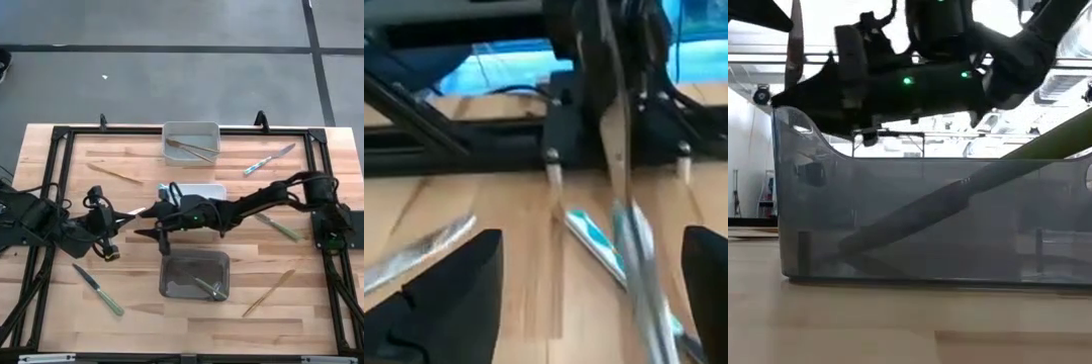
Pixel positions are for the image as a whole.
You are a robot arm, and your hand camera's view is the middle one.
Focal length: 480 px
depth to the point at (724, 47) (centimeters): 311
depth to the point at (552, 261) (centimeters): 32
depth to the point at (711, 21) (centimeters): 311
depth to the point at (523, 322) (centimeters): 27
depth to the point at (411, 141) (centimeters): 45
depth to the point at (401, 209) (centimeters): 38
